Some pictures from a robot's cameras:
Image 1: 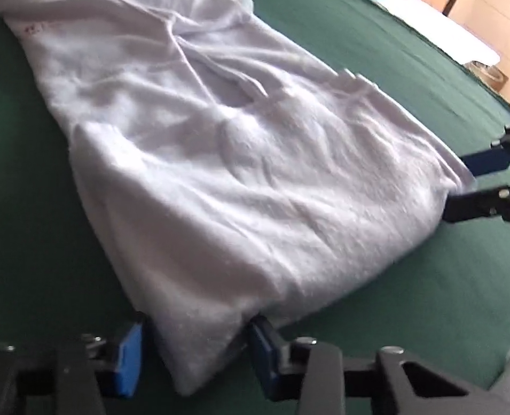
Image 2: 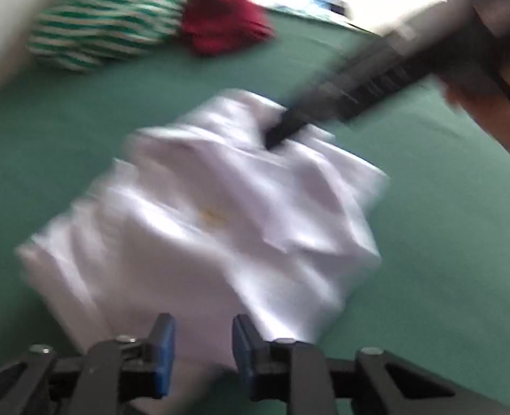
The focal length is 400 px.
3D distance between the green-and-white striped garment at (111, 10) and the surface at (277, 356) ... 56 cm
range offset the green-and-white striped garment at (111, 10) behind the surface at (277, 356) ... 40 cm
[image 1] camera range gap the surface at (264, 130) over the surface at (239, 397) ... 7 cm
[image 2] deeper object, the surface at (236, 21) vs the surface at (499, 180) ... the surface at (236, 21)
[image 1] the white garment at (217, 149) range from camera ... 20 cm
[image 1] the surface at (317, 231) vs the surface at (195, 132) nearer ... the surface at (317, 231)
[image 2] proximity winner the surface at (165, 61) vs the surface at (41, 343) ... the surface at (41, 343)
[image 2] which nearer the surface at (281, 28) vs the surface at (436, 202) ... the surface at (436, 202)
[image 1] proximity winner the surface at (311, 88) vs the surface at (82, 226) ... the surface at (82, 226)
